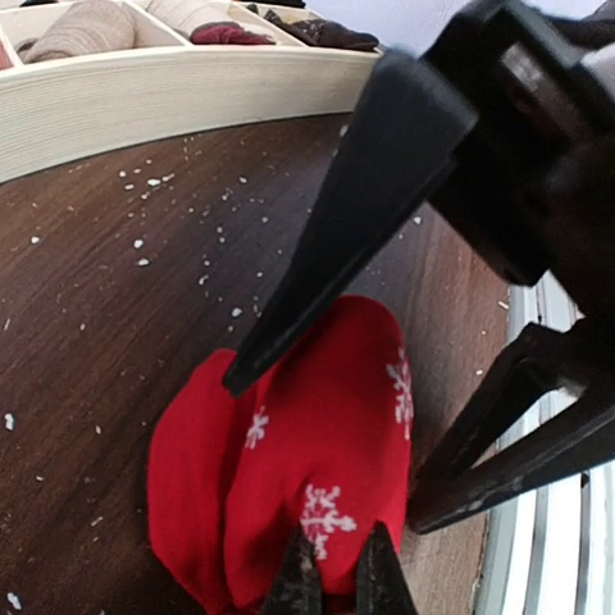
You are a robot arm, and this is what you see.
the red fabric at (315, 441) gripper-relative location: Left: 0.5 cm, up: 2.3 cm and forward: 1.0 cm.
